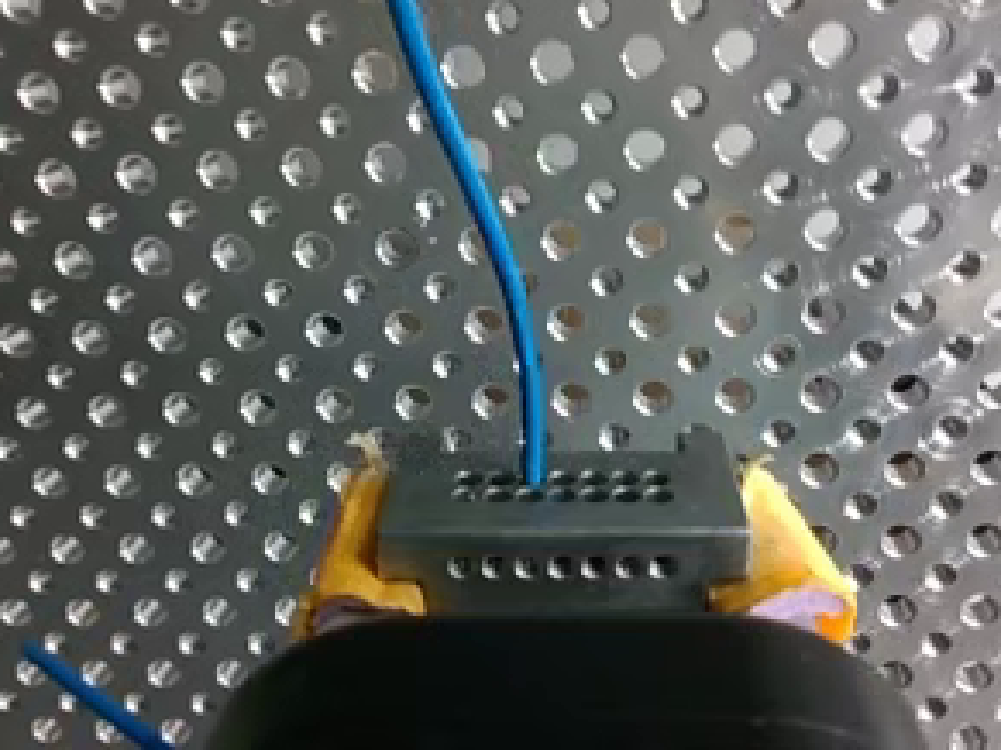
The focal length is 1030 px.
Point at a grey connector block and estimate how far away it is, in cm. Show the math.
Pixel: (607, 541)
Edge pixels: (379, 529), (743, 520)
Size in the image = √((743 - 379)² + (529 - 520)²) = 364 px
Real size ≈ 4.0 cm
Distance = focal length × real size / size in the image = 1030 × 4.0 / 364 = 11.3 cm
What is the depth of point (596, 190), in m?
0.243
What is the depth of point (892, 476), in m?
0.256
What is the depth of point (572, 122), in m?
0.232
